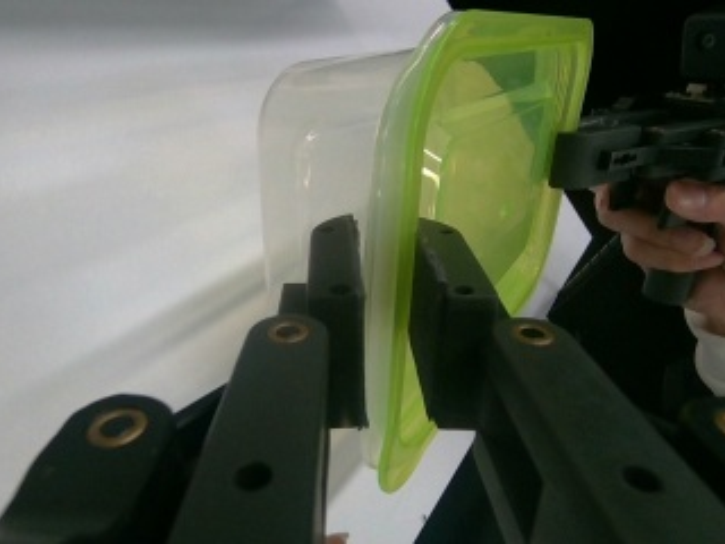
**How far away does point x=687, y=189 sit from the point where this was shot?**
Depth: 23 centimeters.

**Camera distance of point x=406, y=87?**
Point x=406, y=87 sits about 10 centimeters away.

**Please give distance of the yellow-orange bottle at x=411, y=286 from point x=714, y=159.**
I don't see any yellow-orange bottle in this image.

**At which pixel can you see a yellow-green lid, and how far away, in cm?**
x=485, y=159, 19 centimeters

